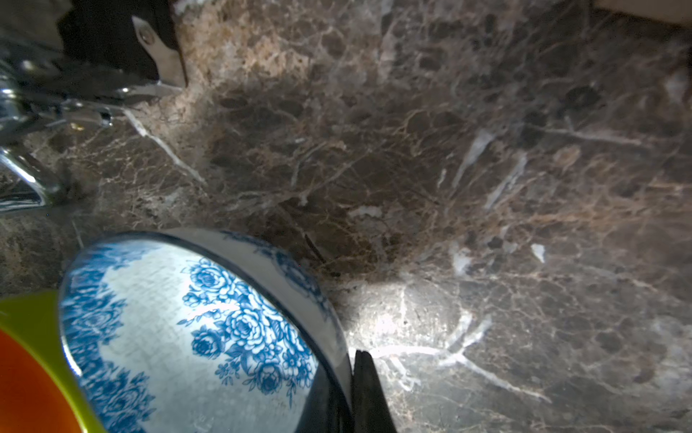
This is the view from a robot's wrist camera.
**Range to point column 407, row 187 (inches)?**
roughly 4.2 inches

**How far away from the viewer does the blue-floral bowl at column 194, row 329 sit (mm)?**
roughly 123 millimeters

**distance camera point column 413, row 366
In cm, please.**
roughly 12.7 centimeters

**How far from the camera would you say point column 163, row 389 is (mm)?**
roughly 114 millimeters

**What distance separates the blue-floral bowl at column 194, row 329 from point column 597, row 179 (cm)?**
roughly 18.7 centimeters

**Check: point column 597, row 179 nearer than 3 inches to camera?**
no

